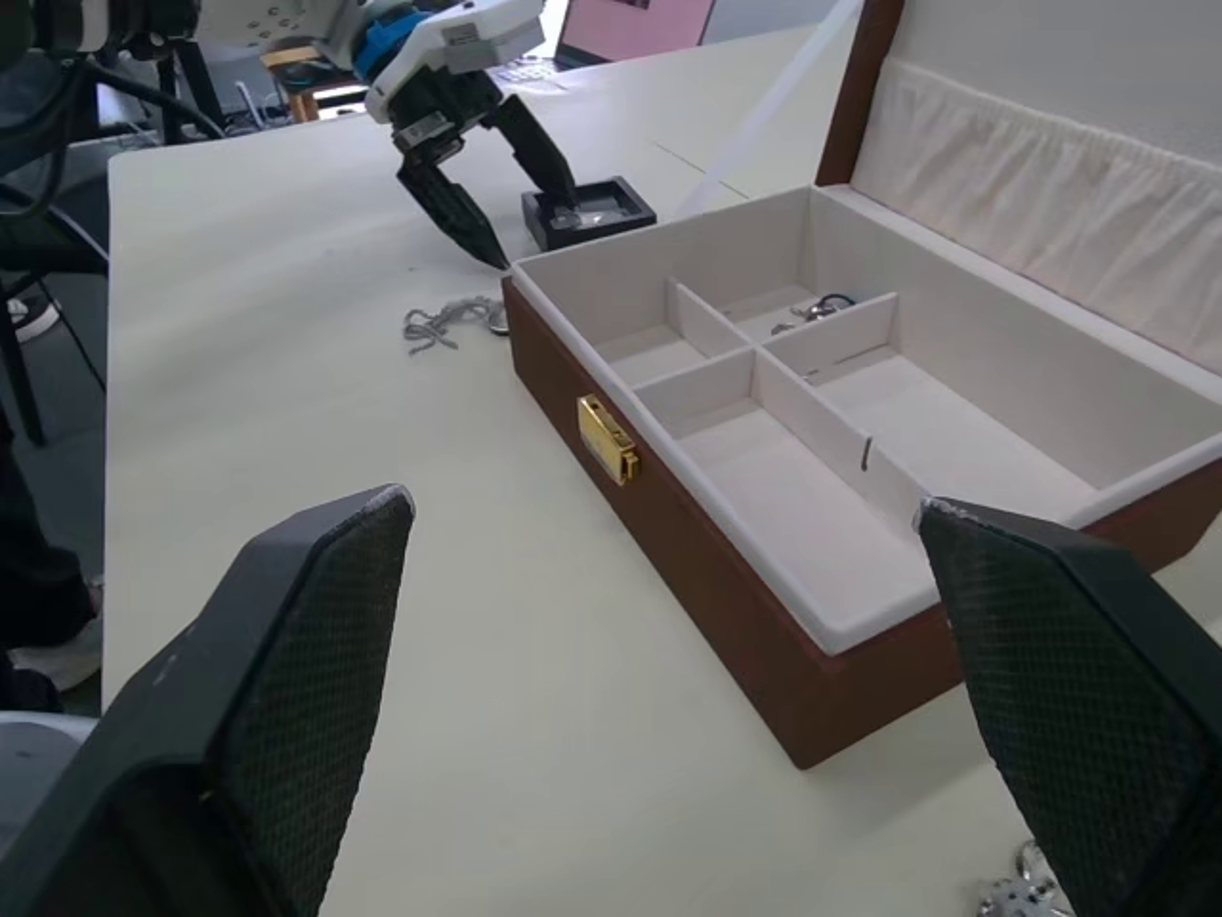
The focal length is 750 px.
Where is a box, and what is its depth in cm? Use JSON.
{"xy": [999, 371], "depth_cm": 29.9}
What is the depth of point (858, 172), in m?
0.370
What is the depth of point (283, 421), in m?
0.340
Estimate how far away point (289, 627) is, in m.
0.065
